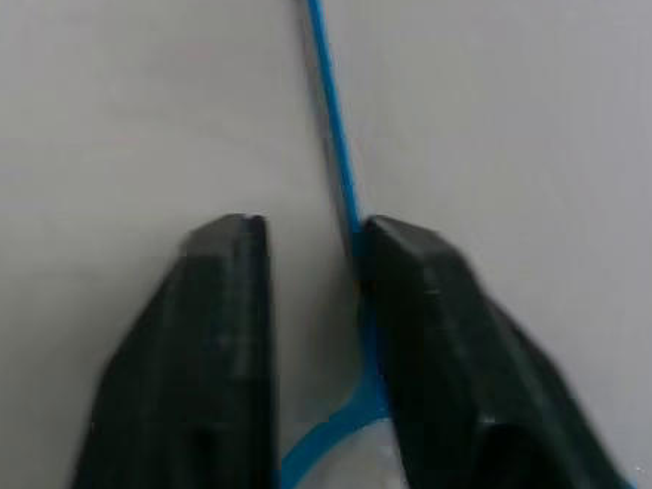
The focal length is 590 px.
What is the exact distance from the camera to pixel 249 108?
9.9cm

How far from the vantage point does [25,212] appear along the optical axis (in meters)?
0.093

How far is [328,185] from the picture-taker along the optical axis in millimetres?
100

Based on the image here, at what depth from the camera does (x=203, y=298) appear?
0.067m

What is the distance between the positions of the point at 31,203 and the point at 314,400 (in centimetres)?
5.7

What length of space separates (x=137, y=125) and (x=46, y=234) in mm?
24

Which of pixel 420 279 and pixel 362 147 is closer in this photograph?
pixel 420 279

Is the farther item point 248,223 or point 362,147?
point 362,147

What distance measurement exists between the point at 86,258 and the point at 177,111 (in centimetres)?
2.9

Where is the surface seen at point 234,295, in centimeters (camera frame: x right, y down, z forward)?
(-1.1, 0.6, 6.8)

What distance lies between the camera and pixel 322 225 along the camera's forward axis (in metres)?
0.099

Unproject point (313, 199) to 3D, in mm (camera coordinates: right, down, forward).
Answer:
(-2, -8, 100)

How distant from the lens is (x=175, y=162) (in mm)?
97

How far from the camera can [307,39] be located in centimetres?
10.1

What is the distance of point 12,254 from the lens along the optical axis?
0.091 metres

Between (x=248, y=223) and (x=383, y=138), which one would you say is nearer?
(x=248, y=223)

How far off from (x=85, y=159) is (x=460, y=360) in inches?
2.71

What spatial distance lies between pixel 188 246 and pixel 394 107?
0.050 meters

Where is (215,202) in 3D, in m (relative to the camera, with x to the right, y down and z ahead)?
(-0.019, -0.007, 0.098)

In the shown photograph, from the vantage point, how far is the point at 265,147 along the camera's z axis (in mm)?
99

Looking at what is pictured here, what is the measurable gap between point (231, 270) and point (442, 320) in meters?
0.025
